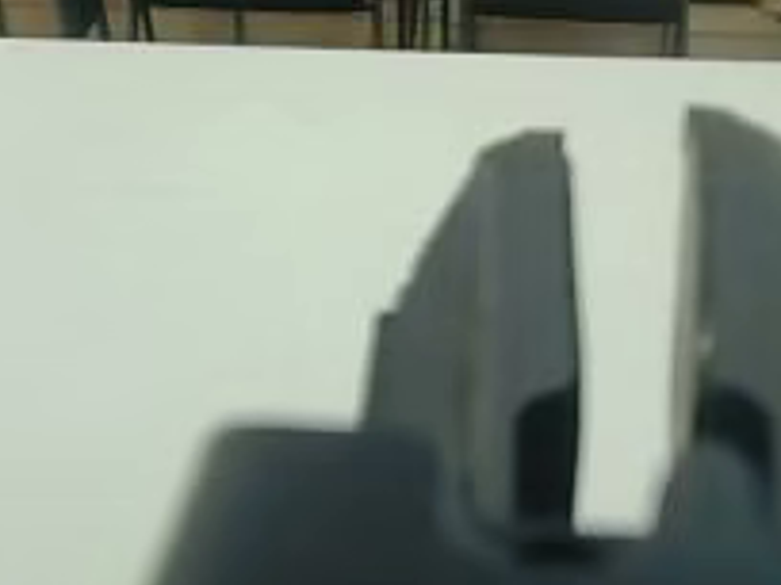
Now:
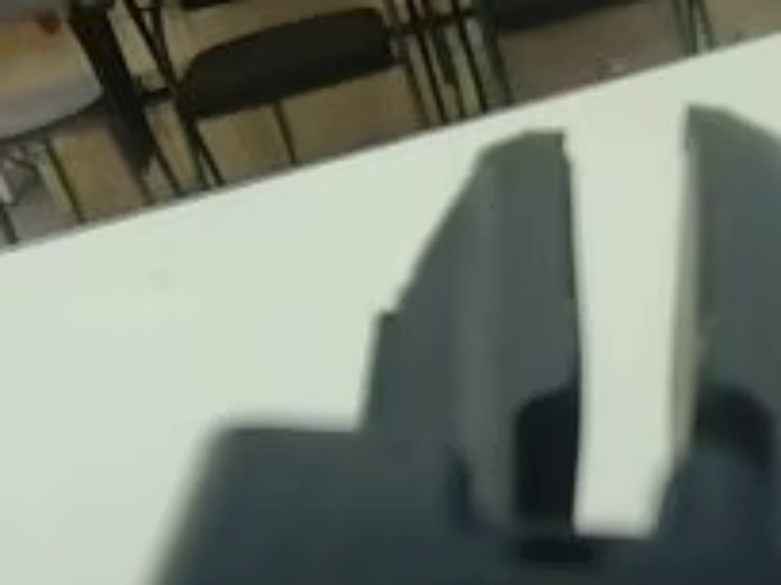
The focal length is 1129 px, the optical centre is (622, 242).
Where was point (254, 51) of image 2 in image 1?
out of view
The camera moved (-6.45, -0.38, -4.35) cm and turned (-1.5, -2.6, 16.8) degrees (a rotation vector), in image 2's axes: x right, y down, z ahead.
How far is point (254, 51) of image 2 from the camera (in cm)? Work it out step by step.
Match in image 1: out of view, so can't triangulate
Estimated depth ~ 222.6 cm
